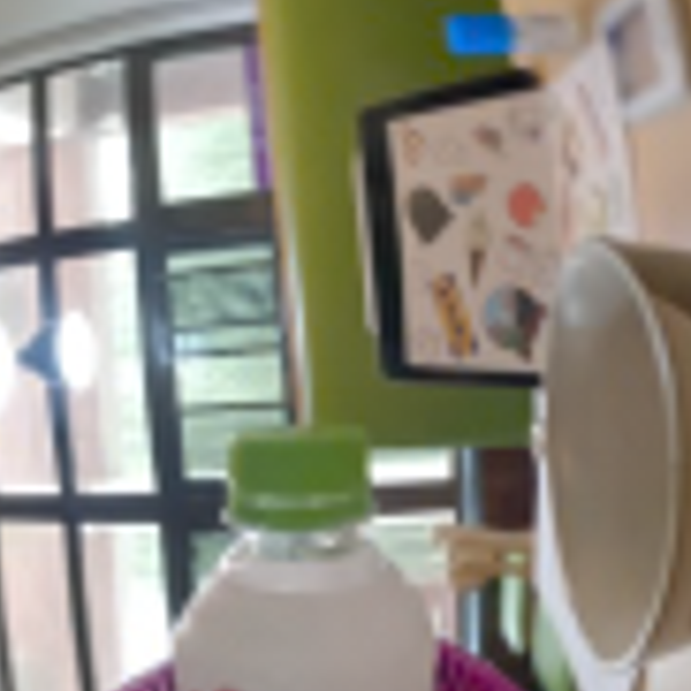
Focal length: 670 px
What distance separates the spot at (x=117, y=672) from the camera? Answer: 301 centimetres
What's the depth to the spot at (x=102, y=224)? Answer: 307 centimetres
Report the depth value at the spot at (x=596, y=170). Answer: 36 centimetres
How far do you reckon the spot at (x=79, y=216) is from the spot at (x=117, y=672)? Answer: 235 centimetres
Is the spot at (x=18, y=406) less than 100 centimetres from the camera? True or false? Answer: False
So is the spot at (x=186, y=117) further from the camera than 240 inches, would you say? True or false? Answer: False
